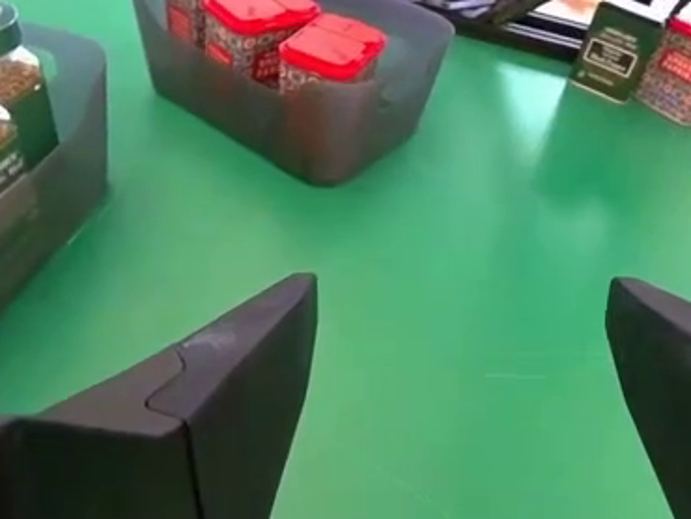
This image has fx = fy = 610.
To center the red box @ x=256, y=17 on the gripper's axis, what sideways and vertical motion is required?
9.9 cm left; 3.7 cm up

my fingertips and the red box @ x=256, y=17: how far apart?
30.7 cm

